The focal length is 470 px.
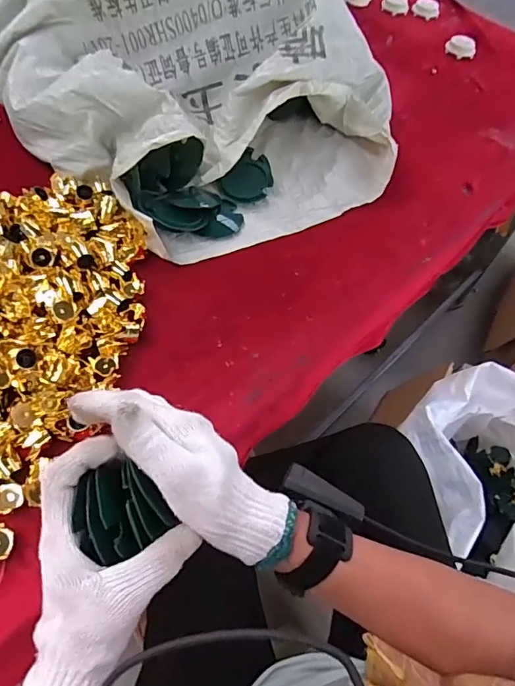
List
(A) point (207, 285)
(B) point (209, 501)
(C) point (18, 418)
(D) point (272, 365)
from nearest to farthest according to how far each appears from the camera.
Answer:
(B) point (209, 501), (C) point (18, 418), (D) point (272, 365), (A) point (207, 285)

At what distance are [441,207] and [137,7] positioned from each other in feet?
1.75

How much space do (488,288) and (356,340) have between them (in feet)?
4.04

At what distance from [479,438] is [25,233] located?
0.93 m

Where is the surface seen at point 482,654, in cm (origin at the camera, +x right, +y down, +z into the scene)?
(15.4, 21.4, 32.2)

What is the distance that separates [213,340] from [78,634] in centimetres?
30.6

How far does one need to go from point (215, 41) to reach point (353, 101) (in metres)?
0.23

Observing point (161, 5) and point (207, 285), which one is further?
point (161, 5)

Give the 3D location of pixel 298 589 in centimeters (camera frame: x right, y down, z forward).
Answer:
(3.0, 17.7, 33.7)

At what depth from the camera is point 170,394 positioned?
48.6 centimetres

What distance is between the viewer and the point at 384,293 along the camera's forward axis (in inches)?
23.98

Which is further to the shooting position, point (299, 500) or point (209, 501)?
point (299, 500)

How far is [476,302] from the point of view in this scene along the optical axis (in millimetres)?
1629

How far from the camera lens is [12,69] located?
619 mm

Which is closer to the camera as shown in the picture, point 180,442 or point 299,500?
point 180,442

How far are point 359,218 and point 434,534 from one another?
425 millimetres

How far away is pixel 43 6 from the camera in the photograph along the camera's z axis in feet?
2.09

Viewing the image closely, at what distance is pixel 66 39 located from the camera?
67.7cm

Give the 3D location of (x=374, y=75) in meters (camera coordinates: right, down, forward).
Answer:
(0.184, -0.422, 0.740)

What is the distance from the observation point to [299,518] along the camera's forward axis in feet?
1.14

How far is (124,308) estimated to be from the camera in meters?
0.52

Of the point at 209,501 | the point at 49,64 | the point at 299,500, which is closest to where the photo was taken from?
the point at 209,501

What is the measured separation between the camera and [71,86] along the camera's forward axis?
580 millimetres
